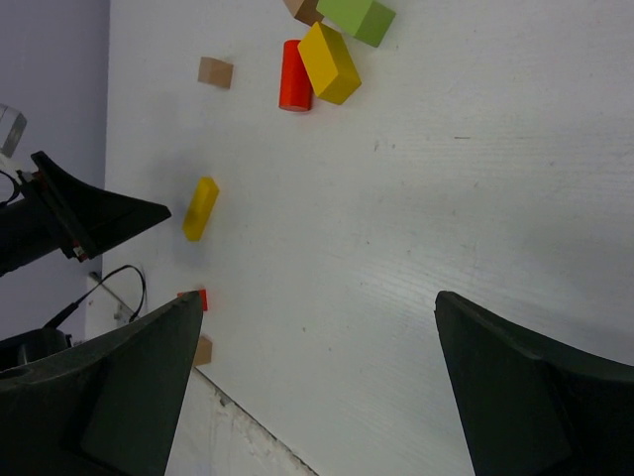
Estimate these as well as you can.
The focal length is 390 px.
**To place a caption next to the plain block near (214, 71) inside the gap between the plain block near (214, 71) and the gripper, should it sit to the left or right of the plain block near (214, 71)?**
Right

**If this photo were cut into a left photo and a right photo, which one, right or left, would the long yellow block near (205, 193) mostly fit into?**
Left

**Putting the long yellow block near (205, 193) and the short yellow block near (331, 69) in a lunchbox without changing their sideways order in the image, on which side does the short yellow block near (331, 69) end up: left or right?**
Right

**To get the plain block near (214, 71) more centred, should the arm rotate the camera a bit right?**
No

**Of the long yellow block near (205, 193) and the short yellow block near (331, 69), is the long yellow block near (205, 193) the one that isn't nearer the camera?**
Yes

